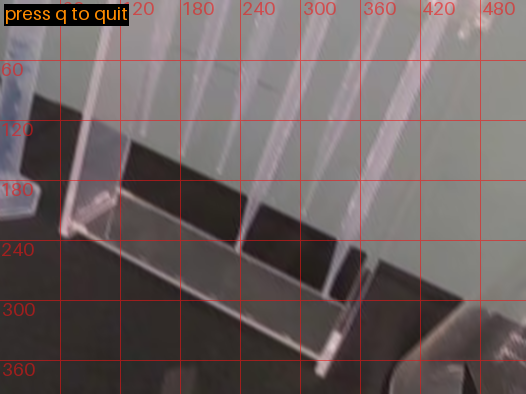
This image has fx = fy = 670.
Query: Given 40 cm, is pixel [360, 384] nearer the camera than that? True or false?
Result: true
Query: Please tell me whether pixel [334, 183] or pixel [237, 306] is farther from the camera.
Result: pixel [334, 183]
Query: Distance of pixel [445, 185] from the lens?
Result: around 64.9 cm
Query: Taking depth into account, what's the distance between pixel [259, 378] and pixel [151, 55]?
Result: around 16.4 cm
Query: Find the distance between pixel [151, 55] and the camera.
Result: around 33.2 cm
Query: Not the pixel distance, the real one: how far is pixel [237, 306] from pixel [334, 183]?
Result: around 35.2 cm
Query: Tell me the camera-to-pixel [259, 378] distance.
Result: around 31.1 cm
